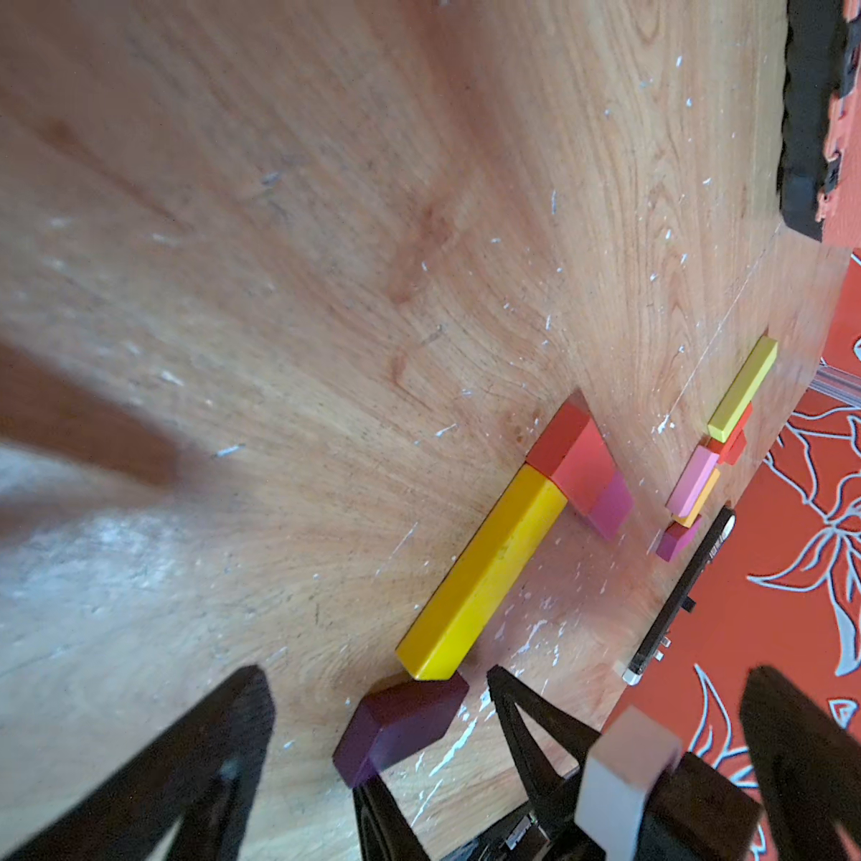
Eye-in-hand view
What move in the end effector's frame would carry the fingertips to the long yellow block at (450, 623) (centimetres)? Left 2 cm, down 7 cm, forward 7 cm.
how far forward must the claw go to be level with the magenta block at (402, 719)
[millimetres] Roughly 61 mm.
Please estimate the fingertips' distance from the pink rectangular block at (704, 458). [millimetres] Roughly 364 mm.
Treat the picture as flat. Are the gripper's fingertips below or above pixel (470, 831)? Above.
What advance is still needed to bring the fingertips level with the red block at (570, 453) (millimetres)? Roughly 110 mm.
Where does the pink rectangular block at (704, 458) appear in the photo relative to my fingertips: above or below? Above.
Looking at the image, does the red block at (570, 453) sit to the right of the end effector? Yes.
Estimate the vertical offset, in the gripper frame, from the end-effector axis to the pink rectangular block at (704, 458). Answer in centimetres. Down 13 cm.
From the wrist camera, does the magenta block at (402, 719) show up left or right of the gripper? Left.
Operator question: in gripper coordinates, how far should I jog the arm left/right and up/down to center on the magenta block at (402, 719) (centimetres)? Left 4 cm, down 10 cm.
